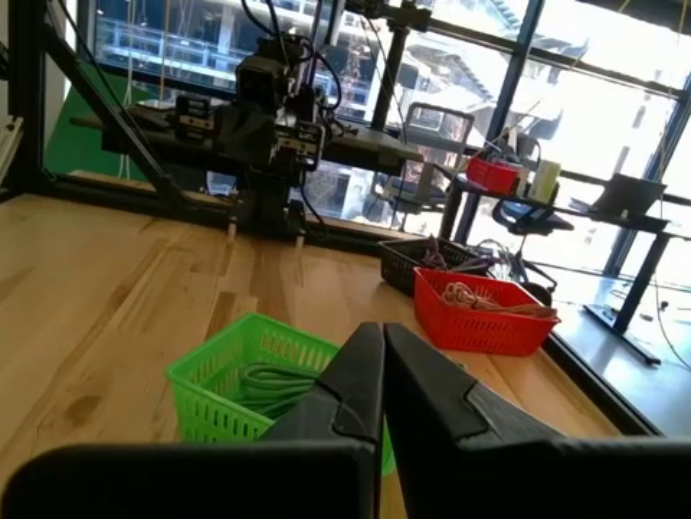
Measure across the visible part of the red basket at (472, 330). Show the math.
True size: about 15.8 cm
Opposite edges: (415, 306), (554, 325)
Apparent size = sqrt((554 - 415)^2 + (325 - 306)^2) = 140 px
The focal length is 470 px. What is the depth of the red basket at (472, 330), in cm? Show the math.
Distance from the camera = focal length * true size / apparent size = 470 * 15.8 / 140 = 53.0 cm
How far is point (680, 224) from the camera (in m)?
3.957
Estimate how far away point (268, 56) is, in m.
0.586
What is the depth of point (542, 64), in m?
3.503
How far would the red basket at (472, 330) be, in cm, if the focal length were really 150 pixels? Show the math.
Distance from the camera = focal length * true size / apparent size = 150 * 15.8 / 140 = 16.9 cm
